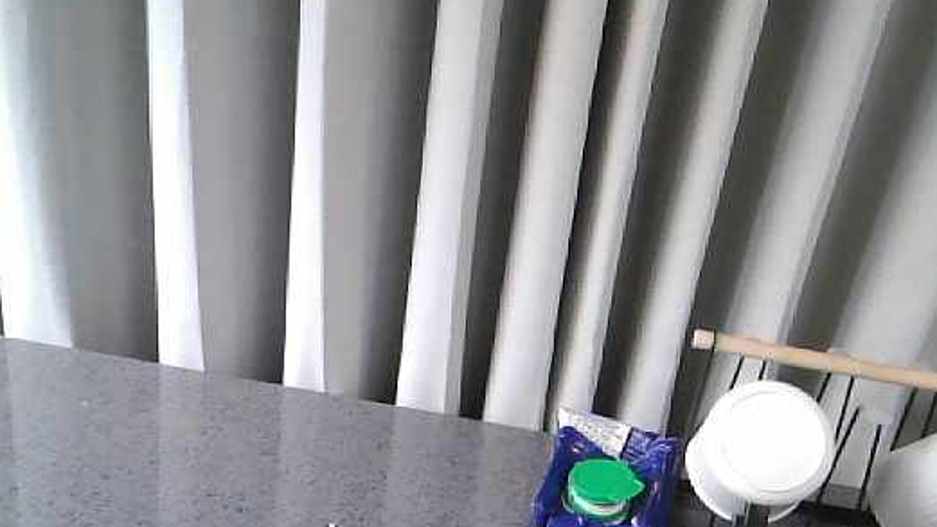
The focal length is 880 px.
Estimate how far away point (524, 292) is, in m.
0.79
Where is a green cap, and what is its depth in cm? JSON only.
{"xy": [603, 486], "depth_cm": 40.3}
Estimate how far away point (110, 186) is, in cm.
79.9
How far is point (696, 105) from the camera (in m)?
0.72
